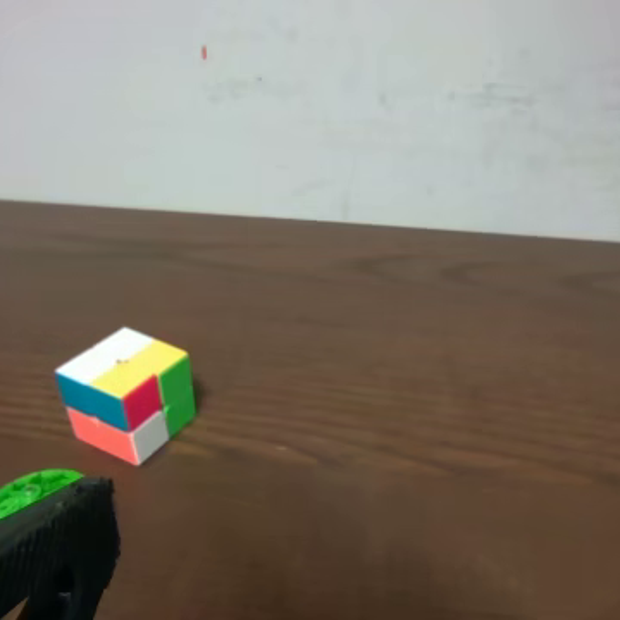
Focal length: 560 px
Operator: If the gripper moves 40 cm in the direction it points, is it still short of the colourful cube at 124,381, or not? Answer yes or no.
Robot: no
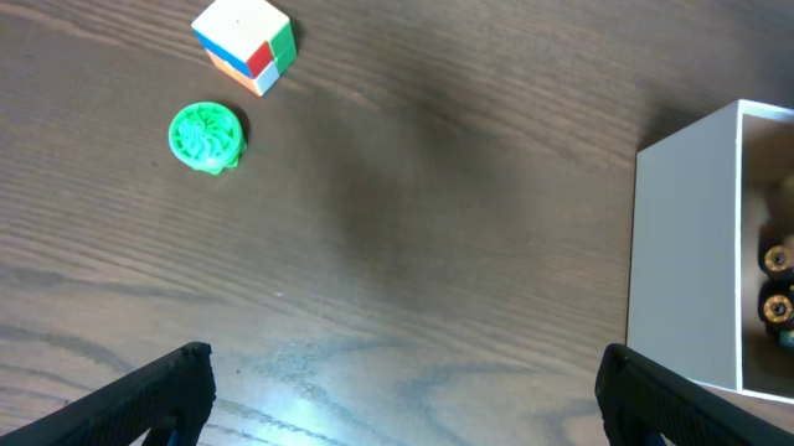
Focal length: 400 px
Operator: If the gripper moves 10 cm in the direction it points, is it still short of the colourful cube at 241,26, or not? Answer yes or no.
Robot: yes
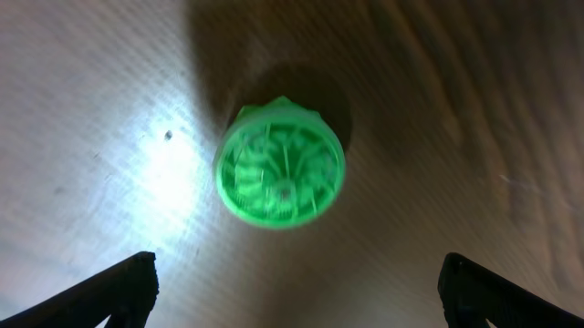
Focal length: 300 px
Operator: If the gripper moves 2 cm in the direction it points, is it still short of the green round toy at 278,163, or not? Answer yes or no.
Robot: yes
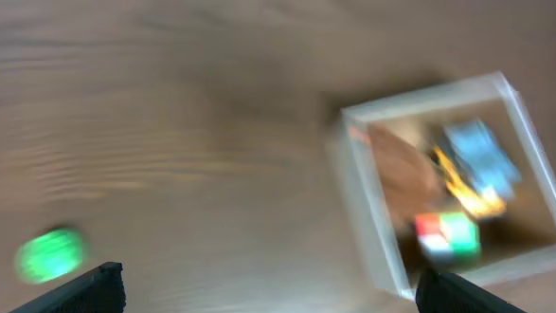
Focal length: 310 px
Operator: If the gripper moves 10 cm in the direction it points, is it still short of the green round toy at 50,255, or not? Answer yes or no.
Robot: yes
